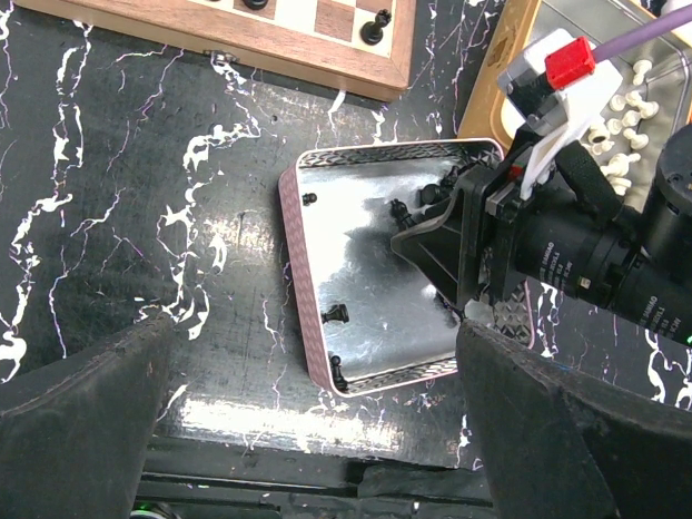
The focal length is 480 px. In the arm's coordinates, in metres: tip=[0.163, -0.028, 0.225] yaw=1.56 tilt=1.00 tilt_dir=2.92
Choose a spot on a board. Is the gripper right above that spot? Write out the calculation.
Board: at (294, 39)
Going straight down, the gripper lands at: (224, 320)
Gap right in the image ≈ 0.043 m
Gap up in the image ≈ 0.208 m
Image right, in the arm's axes = (cos(yaw), sin(yaw)) = (cos(1.56), sin(1.56)) = (0.011, 1.000)
Image up, in the arm's axes = (-sin(yaw), cos(yaw)) = (-1.000, 0.011)
Move = gap right × image right + gap up × image up = 0.043 × (0.011, 1.000) + 0.208 × (-1.000, 0.011) = (-0.208, 0.045) m
New position = tip + move = (0.163, -0.028) + (-0.208, 0.045) = (-0.045, 0.017) m
Length of the move = √((-0.208)² + 0.045²) = 0.213 m
Lined up (within 0.02 m)? 0.213 ≥ 0.02, so no
